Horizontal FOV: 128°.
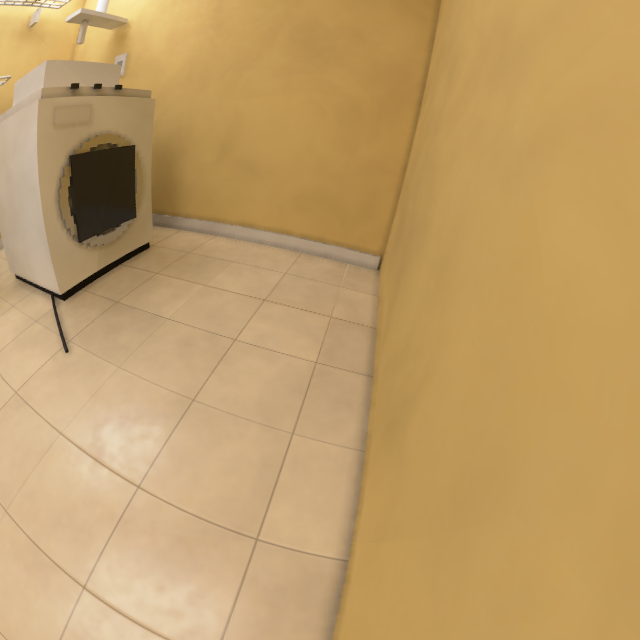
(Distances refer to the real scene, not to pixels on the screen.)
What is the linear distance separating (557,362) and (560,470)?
2.84 inches

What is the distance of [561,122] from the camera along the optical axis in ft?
0.472

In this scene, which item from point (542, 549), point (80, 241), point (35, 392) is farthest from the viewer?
point (80, 241)

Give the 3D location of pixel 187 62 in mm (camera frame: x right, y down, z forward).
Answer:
(-851, -1654, 1170)

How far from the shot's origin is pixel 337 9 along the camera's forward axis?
35.65 inches

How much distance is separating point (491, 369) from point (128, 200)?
1616 millimetres

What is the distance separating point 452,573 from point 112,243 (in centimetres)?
167.4

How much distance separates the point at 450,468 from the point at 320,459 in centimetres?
48.3

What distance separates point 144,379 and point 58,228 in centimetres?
80.0

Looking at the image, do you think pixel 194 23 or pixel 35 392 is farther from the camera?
pixel 194 23

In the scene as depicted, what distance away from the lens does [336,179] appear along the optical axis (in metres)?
1.491

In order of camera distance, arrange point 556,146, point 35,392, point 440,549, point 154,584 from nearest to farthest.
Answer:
point 556,146, point 440,549, point 154,584, point 35,392

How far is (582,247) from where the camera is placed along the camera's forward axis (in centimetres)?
13.3

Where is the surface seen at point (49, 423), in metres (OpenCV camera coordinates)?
(-0.776, 0.297, 0.522)

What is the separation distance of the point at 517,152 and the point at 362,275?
1.397 metres

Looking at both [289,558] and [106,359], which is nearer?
[289,558]

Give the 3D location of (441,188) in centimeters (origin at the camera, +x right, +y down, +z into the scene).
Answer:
(27.8, -30.0, 56.8)

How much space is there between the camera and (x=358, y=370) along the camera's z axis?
0.969 meters

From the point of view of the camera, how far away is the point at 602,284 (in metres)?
0.112

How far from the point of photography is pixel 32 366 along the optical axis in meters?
0.641

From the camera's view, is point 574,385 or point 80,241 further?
point 80,241

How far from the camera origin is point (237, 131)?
1418mm

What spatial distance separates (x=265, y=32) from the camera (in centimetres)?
103.7
